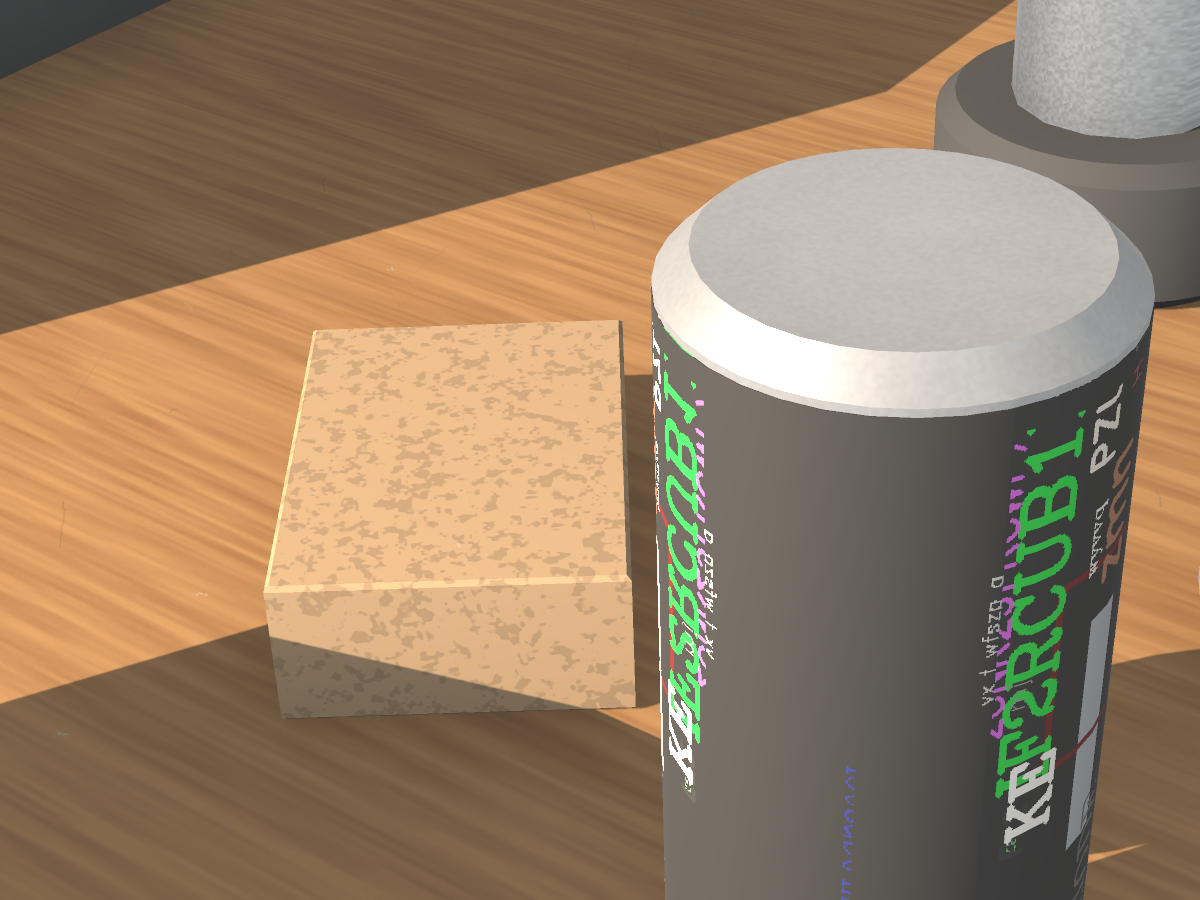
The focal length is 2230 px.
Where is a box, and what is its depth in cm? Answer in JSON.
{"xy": [456, 524], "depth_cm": 37.8}
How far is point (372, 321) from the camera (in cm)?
49.2
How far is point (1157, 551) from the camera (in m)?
0.412
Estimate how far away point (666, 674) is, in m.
0.260
